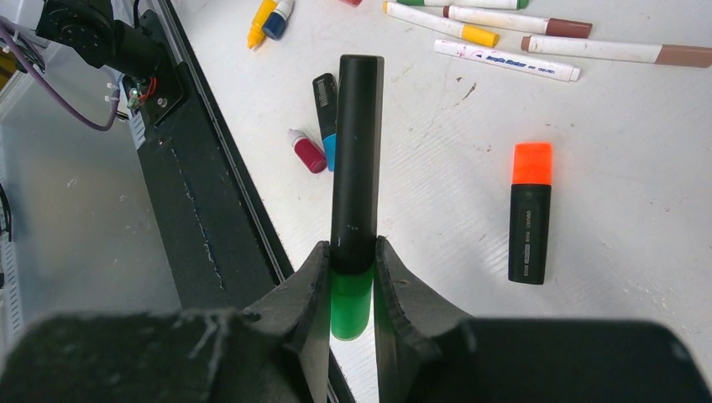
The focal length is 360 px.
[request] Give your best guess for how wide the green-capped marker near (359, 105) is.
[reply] 1.4 cm.
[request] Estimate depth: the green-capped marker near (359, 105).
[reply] 10.9 cm.
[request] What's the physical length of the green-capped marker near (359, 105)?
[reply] 9.7 cm.
